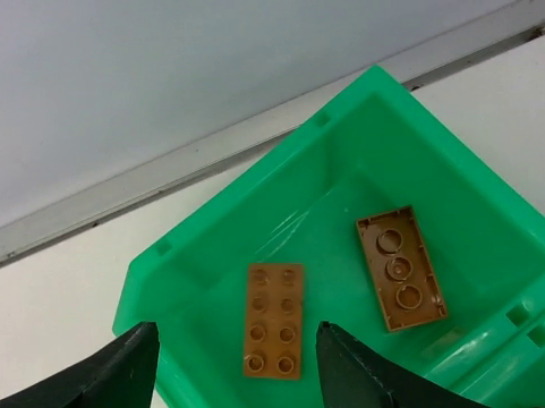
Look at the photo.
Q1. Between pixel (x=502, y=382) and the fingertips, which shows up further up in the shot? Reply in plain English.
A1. The fingertips are further up in the shot.

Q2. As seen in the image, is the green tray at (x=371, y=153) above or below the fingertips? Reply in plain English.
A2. The green tray at (x=371, y=153) appears above the fingertips in the image.

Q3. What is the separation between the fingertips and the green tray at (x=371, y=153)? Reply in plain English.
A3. The gap from the gripper tips to the green tray at (x=371, y=153) is around 139 mm.

